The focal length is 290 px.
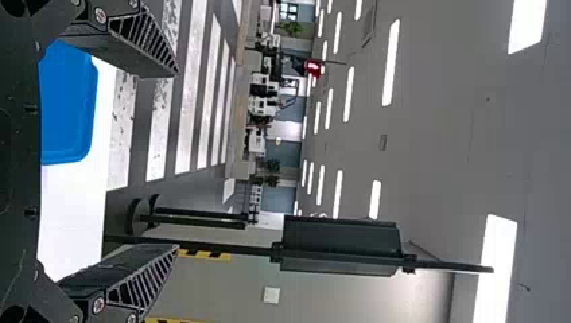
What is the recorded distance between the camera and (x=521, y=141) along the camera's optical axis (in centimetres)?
191.7

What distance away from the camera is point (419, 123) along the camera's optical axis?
328.4 cm

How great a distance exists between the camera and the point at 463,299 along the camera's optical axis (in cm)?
227.9

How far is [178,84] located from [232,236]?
5.255 ft

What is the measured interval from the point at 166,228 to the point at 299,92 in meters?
8.75

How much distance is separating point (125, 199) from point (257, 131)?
690.2 centimetres

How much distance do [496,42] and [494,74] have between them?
26.0cm

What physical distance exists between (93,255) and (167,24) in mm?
2514

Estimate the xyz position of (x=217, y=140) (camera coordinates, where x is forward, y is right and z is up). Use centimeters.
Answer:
(513.2, -120.8, 34.0)

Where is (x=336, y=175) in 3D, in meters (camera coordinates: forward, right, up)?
(6.761, 1.152, -0.365)

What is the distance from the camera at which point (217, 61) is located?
4469 mm

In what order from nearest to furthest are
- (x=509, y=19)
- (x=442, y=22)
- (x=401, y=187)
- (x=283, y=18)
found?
(x=509, y=19) → (x=442, y=22) → (x=401, y=187) → (x=283, y=18)

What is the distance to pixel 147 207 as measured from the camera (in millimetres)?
2412

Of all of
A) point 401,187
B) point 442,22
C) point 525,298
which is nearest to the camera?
point 525,298

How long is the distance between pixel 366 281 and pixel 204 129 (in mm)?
2922

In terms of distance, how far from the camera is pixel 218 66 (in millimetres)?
4638

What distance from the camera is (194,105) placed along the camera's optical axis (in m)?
3.54

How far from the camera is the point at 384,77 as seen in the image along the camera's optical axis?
14.793 feet

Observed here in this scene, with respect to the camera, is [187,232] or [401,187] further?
[401,187]

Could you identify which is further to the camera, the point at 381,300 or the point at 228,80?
the point at 228,80

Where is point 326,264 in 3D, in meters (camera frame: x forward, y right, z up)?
(1.674, 0.232, -0.603)

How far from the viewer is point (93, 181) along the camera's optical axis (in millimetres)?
488

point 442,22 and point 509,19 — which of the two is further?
point 442,22
